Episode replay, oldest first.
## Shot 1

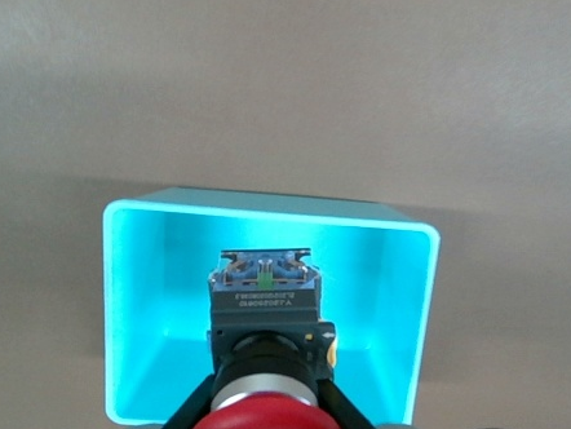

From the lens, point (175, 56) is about 26.6cm away.
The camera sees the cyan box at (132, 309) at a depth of 24.7cm.
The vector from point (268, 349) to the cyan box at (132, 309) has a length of 13.1cm.
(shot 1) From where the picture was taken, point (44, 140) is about 27.7cm away.
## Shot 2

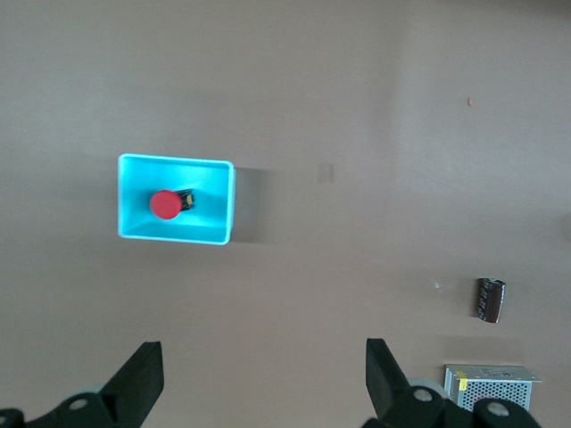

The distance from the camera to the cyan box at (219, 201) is 51.5cm.
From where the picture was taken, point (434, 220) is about 51.8cm away.
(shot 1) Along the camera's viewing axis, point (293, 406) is 11.4cm out.
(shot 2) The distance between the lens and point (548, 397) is 55.9cm.
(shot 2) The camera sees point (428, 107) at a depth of 49.4cm.
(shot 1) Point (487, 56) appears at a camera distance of 26.4cm.
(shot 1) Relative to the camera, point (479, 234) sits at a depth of 28.8cm.
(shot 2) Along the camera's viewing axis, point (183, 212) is 51.8cm out.
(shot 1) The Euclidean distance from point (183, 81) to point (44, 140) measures 8.4cm.
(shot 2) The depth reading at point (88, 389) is 56.0cm.
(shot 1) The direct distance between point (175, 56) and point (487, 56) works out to 16.7cm.
